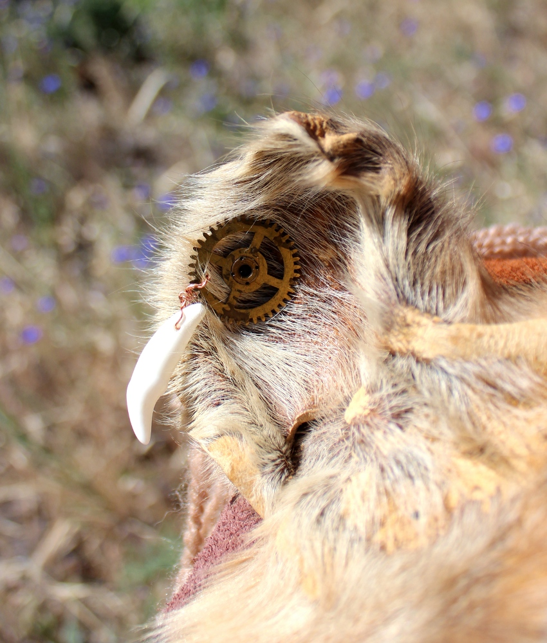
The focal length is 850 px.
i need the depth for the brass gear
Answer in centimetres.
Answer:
21.7cm
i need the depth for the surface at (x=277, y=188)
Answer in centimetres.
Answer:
20.5cm
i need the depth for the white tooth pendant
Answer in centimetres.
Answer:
20.2cm
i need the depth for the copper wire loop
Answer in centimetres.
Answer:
20.8cm
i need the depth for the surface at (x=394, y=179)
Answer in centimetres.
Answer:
19.2cm
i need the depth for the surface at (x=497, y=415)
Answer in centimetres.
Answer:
18.2cm
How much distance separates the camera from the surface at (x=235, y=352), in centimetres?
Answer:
21.7cm
